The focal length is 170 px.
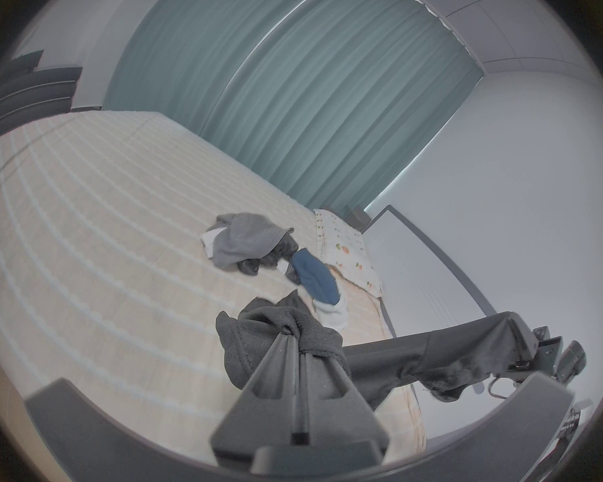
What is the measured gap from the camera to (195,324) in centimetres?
28.0

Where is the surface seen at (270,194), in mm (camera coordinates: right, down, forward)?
(-198, -295, 1054)

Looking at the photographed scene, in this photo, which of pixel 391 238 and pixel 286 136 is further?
pixel 286 136

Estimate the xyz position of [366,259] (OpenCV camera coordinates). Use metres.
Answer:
(0.380, 0.108, 0.957)

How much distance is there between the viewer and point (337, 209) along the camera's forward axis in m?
1.75

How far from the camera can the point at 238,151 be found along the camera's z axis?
54.06 inches

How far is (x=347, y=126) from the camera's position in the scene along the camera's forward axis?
4.185ft

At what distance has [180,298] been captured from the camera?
294 millimetres

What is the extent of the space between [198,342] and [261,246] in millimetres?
278

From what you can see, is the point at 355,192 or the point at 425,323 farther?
the point at 355,192

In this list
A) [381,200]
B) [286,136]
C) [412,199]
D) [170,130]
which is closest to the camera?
[170,130]

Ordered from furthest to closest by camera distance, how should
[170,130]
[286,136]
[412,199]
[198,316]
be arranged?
[286,136]
[412,199]
[170,130]
[198,316]

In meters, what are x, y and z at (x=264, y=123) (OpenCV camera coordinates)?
(-0.310, -1.000, 1.257)

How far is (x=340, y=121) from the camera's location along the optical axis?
125.1 centimetres

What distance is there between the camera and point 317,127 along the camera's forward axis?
4.215ft

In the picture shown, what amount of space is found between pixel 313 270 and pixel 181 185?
0.57m

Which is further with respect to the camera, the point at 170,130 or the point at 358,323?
the point at 170,130

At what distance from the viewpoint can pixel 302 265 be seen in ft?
1.90

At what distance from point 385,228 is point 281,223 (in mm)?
806

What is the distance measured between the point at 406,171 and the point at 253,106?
147.7cm

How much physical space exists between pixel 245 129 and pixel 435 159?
1.62 m

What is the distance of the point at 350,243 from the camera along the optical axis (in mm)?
1062

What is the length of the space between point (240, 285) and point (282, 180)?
129.7cm
